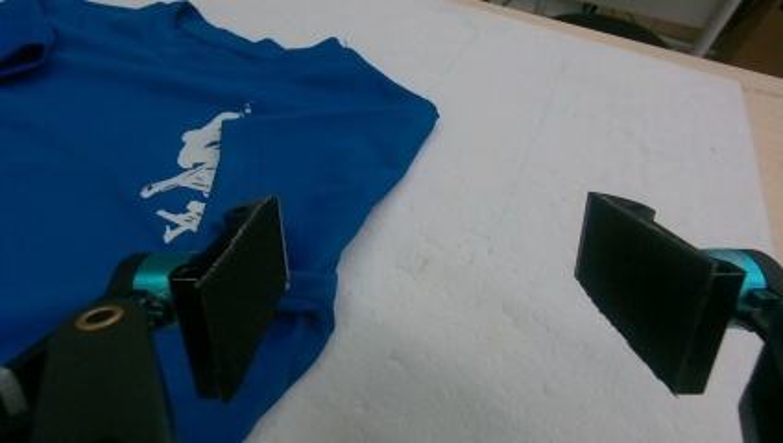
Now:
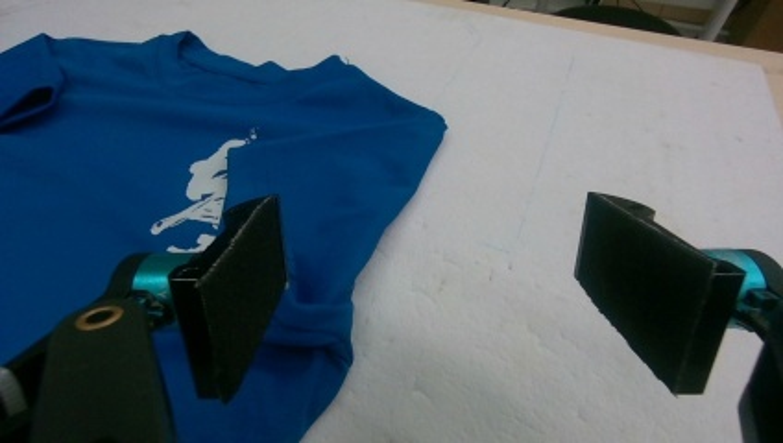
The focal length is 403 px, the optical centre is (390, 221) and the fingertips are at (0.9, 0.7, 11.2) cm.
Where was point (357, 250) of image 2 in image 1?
[344, 226]
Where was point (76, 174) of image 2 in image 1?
[66, 134]
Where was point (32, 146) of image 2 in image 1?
[20, 103]
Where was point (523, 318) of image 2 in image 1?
[499, 300]
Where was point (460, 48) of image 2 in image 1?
[457, 42]
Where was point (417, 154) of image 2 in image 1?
[408, 139]
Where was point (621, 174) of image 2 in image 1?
[601, 173]
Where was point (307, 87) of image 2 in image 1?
[304, 67]
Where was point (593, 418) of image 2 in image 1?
[556, 393]
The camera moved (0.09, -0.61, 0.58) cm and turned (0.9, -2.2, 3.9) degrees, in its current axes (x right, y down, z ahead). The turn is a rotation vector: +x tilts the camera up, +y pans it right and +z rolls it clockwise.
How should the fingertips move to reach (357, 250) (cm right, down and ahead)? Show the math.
In image 1: (344, 226)
Lens distortion: small
Corrected for the turn = (344, 226) rotated by (-0.9, 2.2, -3.9) degrees = (360, 235)
Parallax in y = 235 - 250 = -15 px
Pixels from centre = 235 - 221 = 14 px
Depth = (focal length × move down - pixels from centre × move ahead) / parallax = (403 × (-0.61) - 14 × 0.58) / (-15) = (-245.83 - 8.12) / (-15) = -253.95 / (-15) = 16.9 cm
Right of the camera = (x - centre x) × depth / focal length = (357 - 390) × 16.9 / 403 = -1.4 cm
Down from the camera = (y - centre y) × depth / focal length = (250 - 221) × 16.9 / 403 = 1.2 cm
Offset = (right, down, depth) - fingertips = (-1.4, 1.2, 16.9) - (0.9, 0.7, 11.2) = (-2.3, 0.5, 5.7) cm
Between the fingers? no
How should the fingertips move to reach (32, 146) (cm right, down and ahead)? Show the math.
In image 1: (20, 103)
Lens distortion: small, but the point shifts too little to triangulate reliably
Depth ≈ 21.9 cm
Right of the camera ≈ -19.7 cm
Down from the camera ≈ -4.1 cm
Offset = (right, down, depth) - fingertips = (-19.7, -4.1, 21.9) - (0.9, 0.7, 11.2) = (-20.6, -4.8, 10.7) cm
Between the fingers? no
